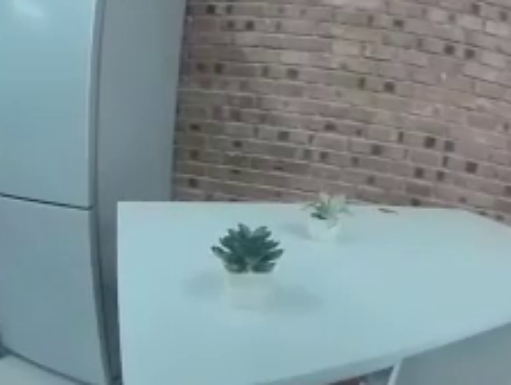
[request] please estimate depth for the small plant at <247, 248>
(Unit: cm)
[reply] 34.7
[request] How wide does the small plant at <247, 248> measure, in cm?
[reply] 6.2
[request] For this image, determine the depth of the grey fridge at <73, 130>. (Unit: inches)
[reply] 30.7
